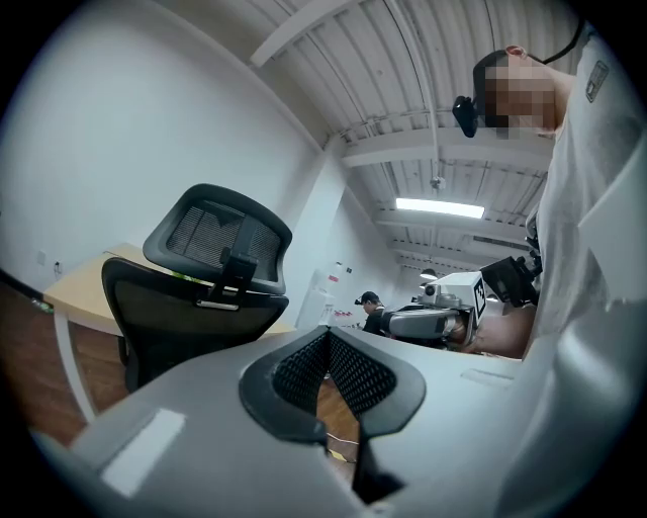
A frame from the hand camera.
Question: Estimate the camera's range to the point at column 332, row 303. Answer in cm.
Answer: About 205.9 centimeters

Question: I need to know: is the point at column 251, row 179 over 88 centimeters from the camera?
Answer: Yep

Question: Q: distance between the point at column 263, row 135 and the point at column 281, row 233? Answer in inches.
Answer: About 60.2 inches

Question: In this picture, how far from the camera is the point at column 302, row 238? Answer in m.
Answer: About 1.667 meters

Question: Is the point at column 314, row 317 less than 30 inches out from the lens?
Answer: Nope

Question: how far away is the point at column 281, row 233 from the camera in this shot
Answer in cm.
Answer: About 40.8 centimeters

